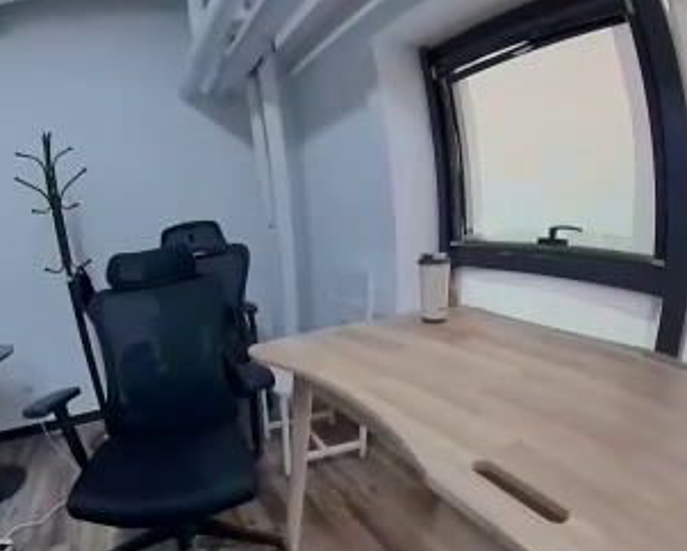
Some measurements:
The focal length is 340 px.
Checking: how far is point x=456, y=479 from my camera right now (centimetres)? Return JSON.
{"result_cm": 34.3}
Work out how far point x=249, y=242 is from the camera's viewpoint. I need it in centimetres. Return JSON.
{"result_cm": 225.0}
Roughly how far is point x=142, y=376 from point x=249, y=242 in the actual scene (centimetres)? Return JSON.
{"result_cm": 136.2}
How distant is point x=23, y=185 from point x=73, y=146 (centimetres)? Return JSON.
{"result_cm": 36.9}
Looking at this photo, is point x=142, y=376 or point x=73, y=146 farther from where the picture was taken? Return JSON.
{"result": "point x=73, y=146"}
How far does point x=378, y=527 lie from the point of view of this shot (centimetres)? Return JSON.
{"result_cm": 107.1}
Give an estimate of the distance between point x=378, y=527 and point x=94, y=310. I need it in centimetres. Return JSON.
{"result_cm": 134.5}
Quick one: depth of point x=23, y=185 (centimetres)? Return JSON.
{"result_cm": 147.5}
